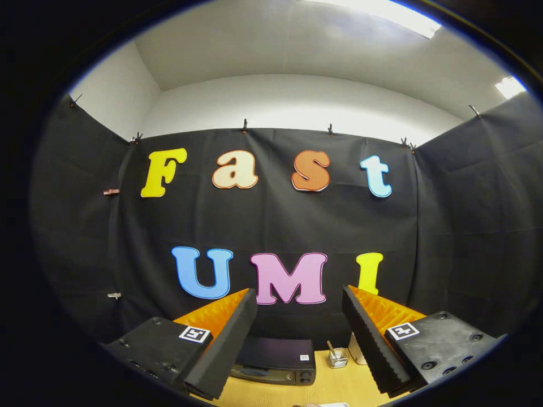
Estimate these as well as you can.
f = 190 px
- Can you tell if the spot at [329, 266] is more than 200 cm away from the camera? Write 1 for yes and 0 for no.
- 0
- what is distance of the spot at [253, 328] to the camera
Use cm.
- 72.5 cm
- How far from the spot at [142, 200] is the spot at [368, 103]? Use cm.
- 249.1 cm
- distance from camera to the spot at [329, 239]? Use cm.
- 84.9 cm
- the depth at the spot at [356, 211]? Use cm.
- 89.1 cm
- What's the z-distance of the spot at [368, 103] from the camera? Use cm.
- 171.6 cm
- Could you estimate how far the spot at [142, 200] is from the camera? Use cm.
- 90.8 cm
